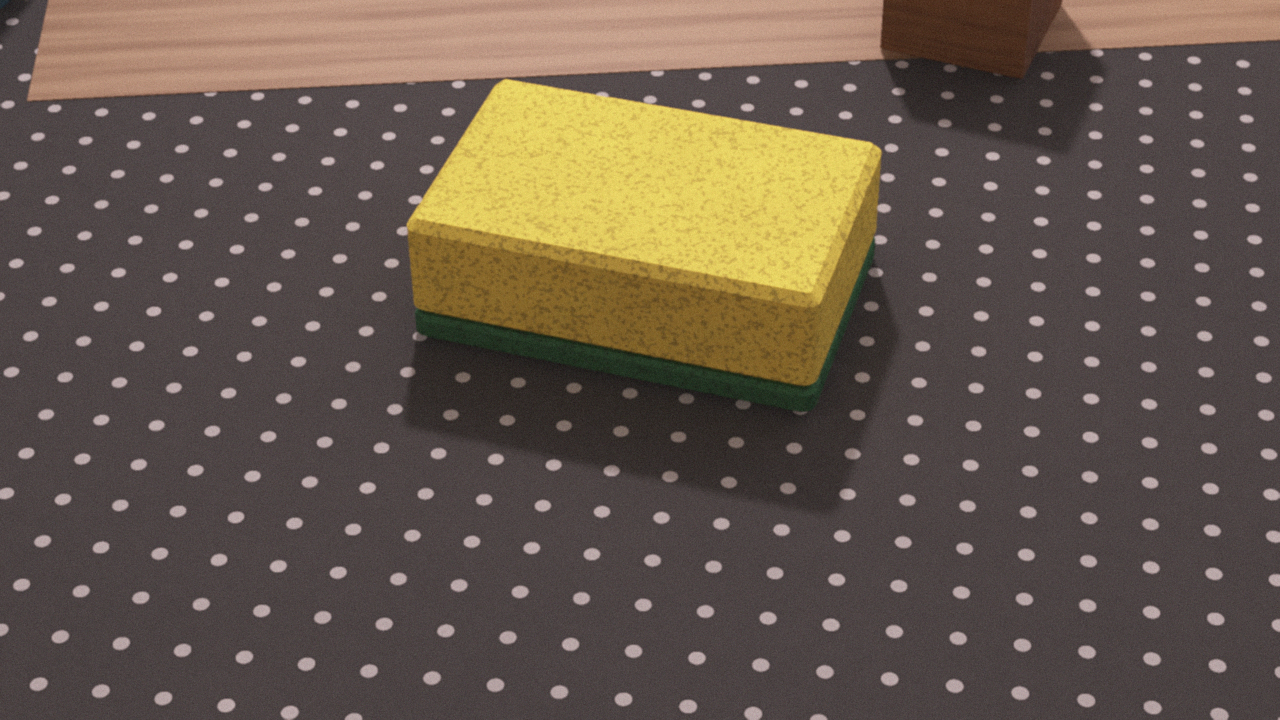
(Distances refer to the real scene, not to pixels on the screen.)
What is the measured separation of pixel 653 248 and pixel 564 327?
26mm

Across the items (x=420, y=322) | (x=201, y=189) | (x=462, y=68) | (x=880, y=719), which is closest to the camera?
(x=880, y=719)

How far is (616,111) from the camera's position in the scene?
1.649 ft

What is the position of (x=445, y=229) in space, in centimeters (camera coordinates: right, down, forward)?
(-3.9, -2.6, 47.4)

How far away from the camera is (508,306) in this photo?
480mm

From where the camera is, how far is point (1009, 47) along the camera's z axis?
0.558 metres

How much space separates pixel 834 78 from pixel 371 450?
0.531 ft

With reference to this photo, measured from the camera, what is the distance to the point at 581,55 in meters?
0.572

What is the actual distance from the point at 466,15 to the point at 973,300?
0.158 m

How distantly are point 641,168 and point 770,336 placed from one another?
49mm

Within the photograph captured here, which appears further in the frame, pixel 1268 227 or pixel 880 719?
pixel 1268 227

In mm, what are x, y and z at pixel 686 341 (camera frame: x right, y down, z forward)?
(9, -4, 471)

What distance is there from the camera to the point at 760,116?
553 millimetres

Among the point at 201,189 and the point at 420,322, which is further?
the point at 201,189

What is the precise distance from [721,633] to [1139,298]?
13.1cm

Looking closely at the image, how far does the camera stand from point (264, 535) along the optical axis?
1.477 ft

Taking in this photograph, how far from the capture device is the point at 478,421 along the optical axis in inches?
18.65

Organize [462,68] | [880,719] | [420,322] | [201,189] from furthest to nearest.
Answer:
[462,68] → [201,189] → [420,322] → [880,719]

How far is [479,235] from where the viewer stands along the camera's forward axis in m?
0.472

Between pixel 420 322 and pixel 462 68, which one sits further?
pixel 462 68

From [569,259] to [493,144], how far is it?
40 mm

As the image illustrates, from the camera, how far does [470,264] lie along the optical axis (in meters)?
0.476

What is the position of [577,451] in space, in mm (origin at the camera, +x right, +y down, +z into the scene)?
(-12, 18, 467)
